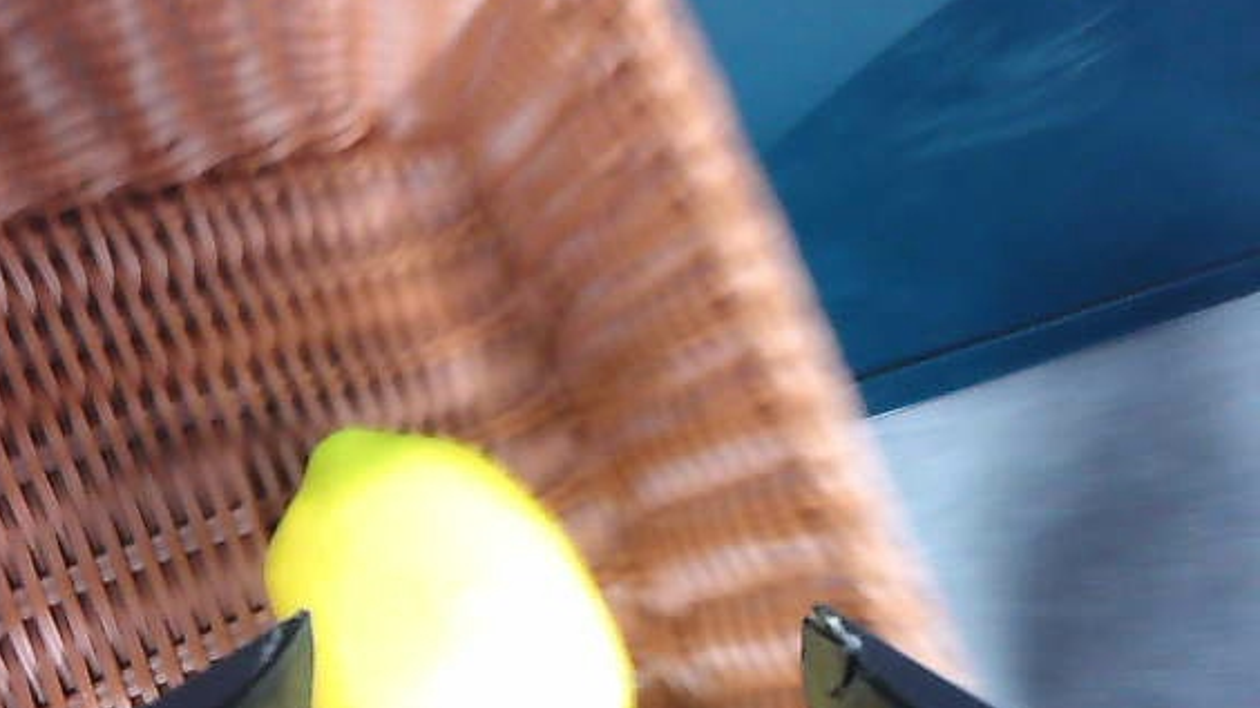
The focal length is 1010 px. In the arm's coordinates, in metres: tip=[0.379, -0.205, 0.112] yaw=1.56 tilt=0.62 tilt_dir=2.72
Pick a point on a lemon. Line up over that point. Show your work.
Lemon: at (472, 689)
Where the gripper would land: (497, 646)
Gap right in the picture ≈ -0.004 m
Gap up in the picture ≈ -0.007 m
Picture right, in the arm's axes = (cos(yaw), sin(yaw)) = (cos(1.56), sin(1.56)) = (0.011, 1.000)
Picture up, in the arm's axes = (-sin(yaw), cos(yaw)) = (-1.000, 0.011)
Move = gap right × picture right + gap up × picture up = -0.004 × (0.011, 1.000) + (-0.007) × (-1.000, 0.011) = (0.007, -0.004) m
New position = tip + move = (0.379, -0.205) + (0.007, -0.004) = (0.386, -0.209) m
Length of the move = √(0.007² + (-0.004)²) = 0.008 m
Lined up to begin with (within 0.02 m)? 0.008 < 0.02, so yes
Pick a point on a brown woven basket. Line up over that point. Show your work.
Brown woven basket: at (220, 182)
Where the gripper would land: (497, 646)
Gap right in the picture ≈ -0.053 m
Gap up in the picture ≈ 0.102 m
Picture right, in the arm's axes = (cos(yaw), sin(yaw)) = (cos(1.56), sin(1.56)) = (0.011, 1.000)
Picture up, in the arm's axes = (-sin(yaw), cos(yaw)) = (-1.000, 0.011)
Move = gap right × picture right + gap up × picture up = -0.053 × (0.011, 1.000) + 0.102 × (-1.000, 0.011) = (-0.103, -0.052) m
New position = tip + move = (0.379, -0.205) + (-0.103, -0.052) = (0.276, -0.257) m
Length of the move = √((-0.103)² + (-0.052)²) = 0.115 m
Lined up to begin with (within 0.02 m)? 0.115 ≥ 0.02, so no
